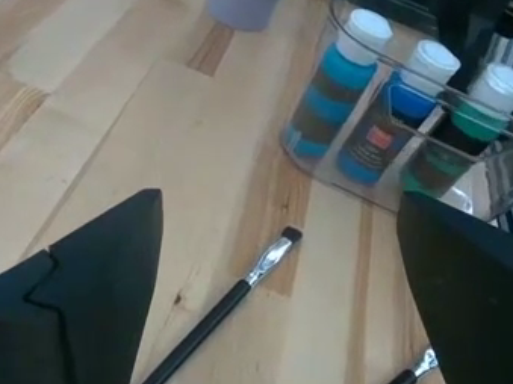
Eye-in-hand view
estimated width of the white cap @ (365, 35): 0.9 in
estimated depth of the white cap @ (365, 35): 10.8 in
lens-to-teal paint bottle @ (472, 126) distance: 10.9 in
